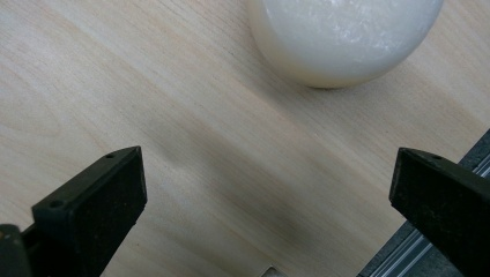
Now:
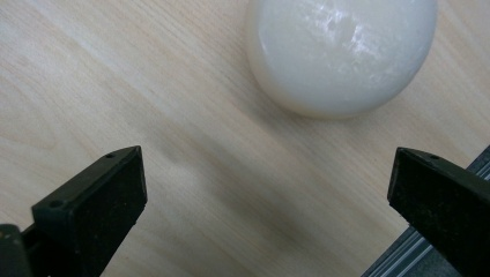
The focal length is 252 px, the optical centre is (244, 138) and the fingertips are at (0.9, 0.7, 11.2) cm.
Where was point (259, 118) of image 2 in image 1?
[265, 94]
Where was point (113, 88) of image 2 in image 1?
[115, 70]
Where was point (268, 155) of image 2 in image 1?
[276, 132]
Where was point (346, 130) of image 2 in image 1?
[355, 102]
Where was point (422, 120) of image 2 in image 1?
[433, 88]
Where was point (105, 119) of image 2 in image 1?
[109, 103]
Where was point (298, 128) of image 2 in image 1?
[306, 102]
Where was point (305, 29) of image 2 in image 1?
out of view
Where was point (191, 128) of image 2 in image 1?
[196, 108]
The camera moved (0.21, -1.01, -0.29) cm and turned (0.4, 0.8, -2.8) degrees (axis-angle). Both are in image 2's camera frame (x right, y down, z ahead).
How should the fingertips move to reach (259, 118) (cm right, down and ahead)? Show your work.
Match in image 1: (265, 94)
Lens distortion: small
Corrected for the turn = (265, 94) rotated by (-0.4, -0.8, 2.8) degrees = (264, 97)
Shift in y = 97 - 118 = -21 px
Pixels from centre = 97 - 138 = -41 px
Depth = (focal length · move down - pixels from centre · move ahead) / shift = (252 · (-1.01) - (-41) · (-0.29)) / (-21) = (-254.52 - 11.89) / (-21) = -266.41 / (-21) = 12.7 cm
Right of the camera = (x - centre x) · depth / focal length = (259 - 244) · 12.7 / 252 = 0.8 cm
Down from the camera = (y - centre y) · depth / focal length = (118 - 138) · 12.7 / 252 = -1.0 cm
From the fingertips = (right, down, depth) - fingertips = (0.8, -1.0, 12.7) - (0.9, 0.7, 11.2) = (-0.1, -1.7, 1.5) cm
Is that point where the fingertips would close? no
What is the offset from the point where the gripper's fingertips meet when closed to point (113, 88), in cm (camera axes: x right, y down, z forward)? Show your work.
Match in image 1: (115, 70)
Lens distortion: small
Corrected for the turn = (115, 70) rotated by (-0.4, -0.8, 2.8) degrees = (114, 65)
Shift in y = 65 - 88 = -23 px
Pixels from centre = 65 - 138 = -73 px
Depth = (focal length · move down - pixels from centre · move ahead) / shift = (252 · (-1.01) - (-73) · (-0.29)) / (-23) = (-254.52 - 21.17) / (-23) = -275.69 / (-23) = 12.0 cm
Right of the camera = (x - centre x) · depth / focal length = (113 - 244) · 12.0 / 252 = -6.2 cm
Down from the camera = (y - centre y) · depth / focal length = (88 - 138) · 12.0 / 252 = -2.4 cm
From the fingertips = (right, down, depth) - fingertips = (-6.2, -2.4, 12.0) - (0.9, 0.7, 11.2) = (-7.1, -3.1, 0.8) cm
Is that point where the fingertips would close? no
